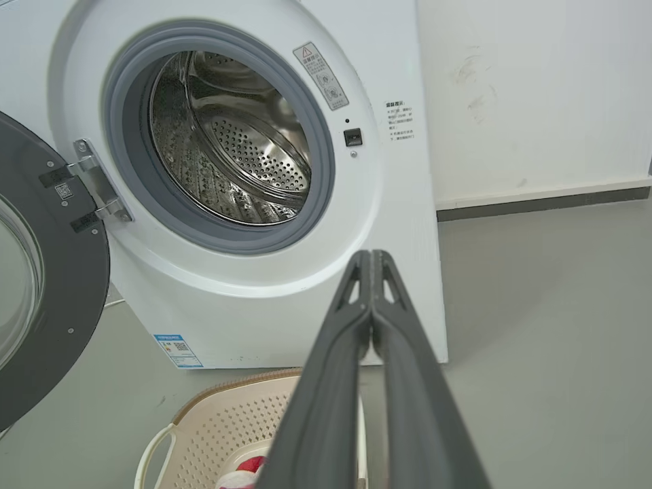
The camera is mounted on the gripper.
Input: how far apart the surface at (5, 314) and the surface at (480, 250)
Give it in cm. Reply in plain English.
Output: I get 100.2 cm.
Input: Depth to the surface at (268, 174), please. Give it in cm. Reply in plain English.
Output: Around 93.1 cm.
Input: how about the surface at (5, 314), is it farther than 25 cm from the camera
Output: Yes
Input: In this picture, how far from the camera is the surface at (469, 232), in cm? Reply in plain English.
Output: Roughly 103.6 cm from the viewpoint.
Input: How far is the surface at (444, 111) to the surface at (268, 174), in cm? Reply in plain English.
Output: 53.2 cm
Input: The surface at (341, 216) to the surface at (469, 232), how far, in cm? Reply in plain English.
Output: Around 67.5 cm.
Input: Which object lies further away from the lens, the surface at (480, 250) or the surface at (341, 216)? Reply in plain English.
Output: The surface at (480, 250), it's more distant.
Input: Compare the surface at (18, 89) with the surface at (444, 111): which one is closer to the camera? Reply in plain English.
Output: The surface at (18, 89), it seems.
